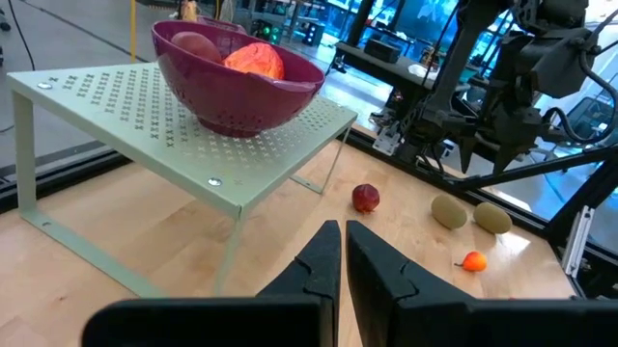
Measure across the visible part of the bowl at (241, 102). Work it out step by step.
Actual span ≈ 11.9 cm
Edge pixels: (153, 44), (298, 113)
Span in pixels = √((298 − 153)² + (113 − 44)²) = 161 px
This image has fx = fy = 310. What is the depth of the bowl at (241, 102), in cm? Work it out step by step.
Distance from the camera = focal length × actual span ÷ span in pixels = 310 × 11.9 ÷ 161 = 22.9 cm
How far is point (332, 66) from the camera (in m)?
1.336
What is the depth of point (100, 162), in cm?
40.0
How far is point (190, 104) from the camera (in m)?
0.245
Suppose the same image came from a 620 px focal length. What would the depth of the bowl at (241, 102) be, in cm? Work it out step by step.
Distance from the camera = focal length × actual span ÷ span in pixels = 620 × 11.9 ÷ 161 = 45.8 cm
